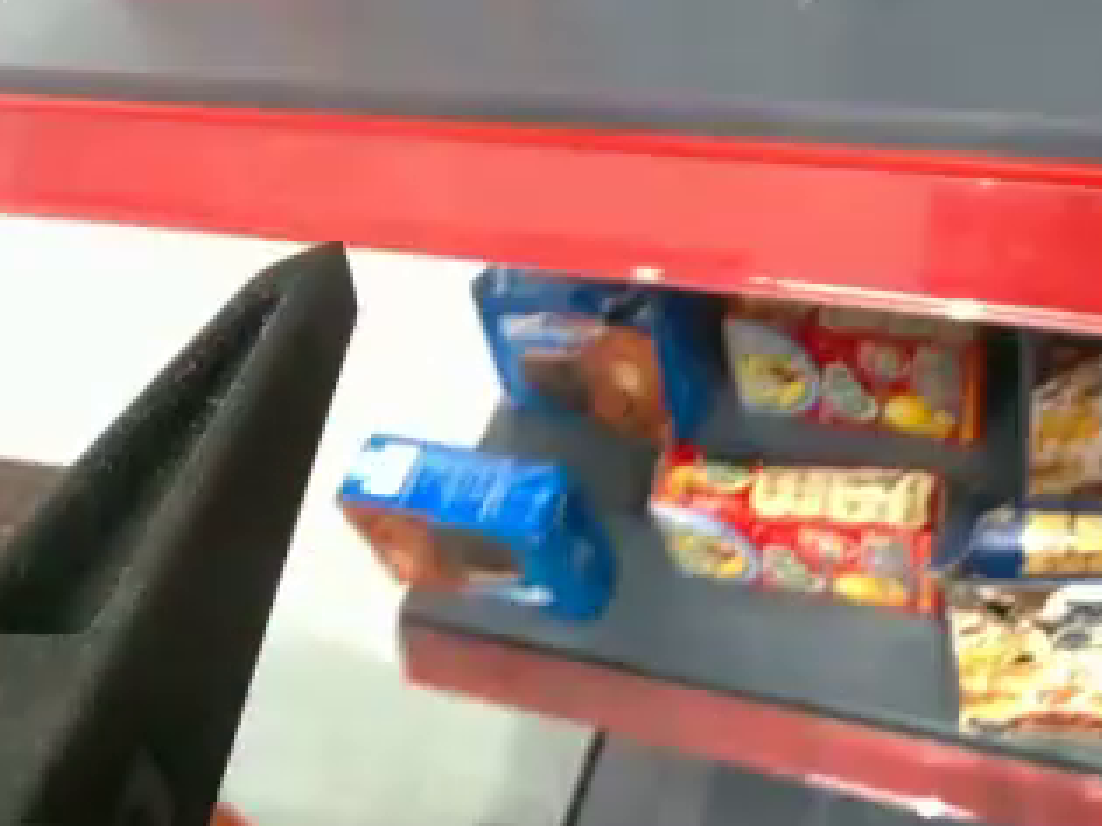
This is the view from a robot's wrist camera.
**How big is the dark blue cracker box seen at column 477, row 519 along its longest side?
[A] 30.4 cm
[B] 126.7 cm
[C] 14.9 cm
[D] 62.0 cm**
C

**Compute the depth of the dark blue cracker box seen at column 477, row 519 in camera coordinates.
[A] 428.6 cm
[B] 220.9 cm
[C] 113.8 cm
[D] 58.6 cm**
D

